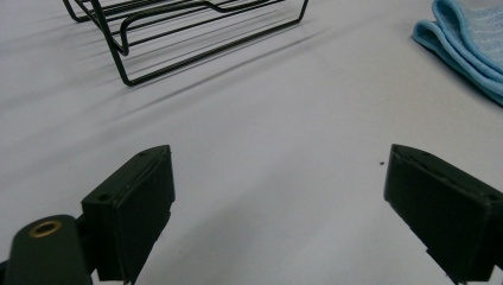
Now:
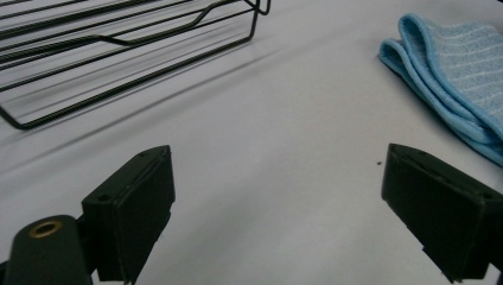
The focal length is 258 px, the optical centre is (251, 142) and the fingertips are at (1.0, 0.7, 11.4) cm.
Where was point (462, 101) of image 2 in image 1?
[496, 67]
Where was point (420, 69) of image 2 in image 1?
[455, 43]
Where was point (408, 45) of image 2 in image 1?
[442, 23]
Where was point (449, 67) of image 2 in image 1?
[480, 41]
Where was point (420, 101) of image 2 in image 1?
[454, 72]
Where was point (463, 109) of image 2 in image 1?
[497, 74]
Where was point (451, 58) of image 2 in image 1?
[481, 35]
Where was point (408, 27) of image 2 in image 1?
[441, 9]
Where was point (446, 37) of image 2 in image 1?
[474, 18]
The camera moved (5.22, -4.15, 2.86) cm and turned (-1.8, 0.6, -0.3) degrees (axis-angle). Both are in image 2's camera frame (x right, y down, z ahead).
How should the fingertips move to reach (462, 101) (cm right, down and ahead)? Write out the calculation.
Same point in image 1: (496, 67)
Lens distortion: small
With the camera's turn undone = (496, 67) rotated by (1.8, -0.6, 0.3) degrees = (494, 60)
Disparity in y = 60 - 101 = -41 px
Pixels from centre = 60 - 142 = -82 px
Depth = (focal length * move down - pixels from centre * move ahead) / disparity = (258 * (-4.15) - (-82) * 2.86) / (-41) = (-1070.7 - (-234.52)) / (-41) = -836.18 / (-41) = 20.4 cm
Right of the camera = (x - centre x) * depth / focal length = (462 - 251) * 20.4 / 258 = 16.7 cm
Down from the camera = (y - centre y) * depth / focal length = (101 - 142) * 20.4 / 258 = -3.2 cm
From the fingertips = (right, down, depth) - fingertips = (16.7, -3.2, 20.4) - (1.0, 0.7, 11.4) = (15.7, -3.9, 9.0) cm
Between the fingers? no
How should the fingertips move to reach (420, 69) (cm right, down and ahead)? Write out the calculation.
Same point in image 1: (455, 43)
Lens distortion: small
With the camera's turn undone = (455, 43) rotated by (1.8, -0.6, 0.3) degrees = (454, 36)
Disparity in x = 454 - 420 = 34 px
Pixels from centre = 454 - 251 = 203 px
Depth = (focal length * move right - pixels from centre * move ahead) / disparity = (258 * 5.22 - 203 * 2.86) / 34 = (1346.76 - 580.58) / 34 = 766.18 / 34 = 22.5 cm
Right of the camera = (x - centre x) * depth / focal length = (420 - 251) * 22.5 / 258 = 14.7 cm
Down from the camera = (y - centre y) * depth / focal length = (69 - 142) * 22.5 / 258 = -6.4 cm
From the fingertips = (right, down, depth) - fingertips = (14.7, -6.4, 22.5) - (1.0, 0.7, 11.4) = (13.7, -7.1, 11.1) cm
Between the fingers? no
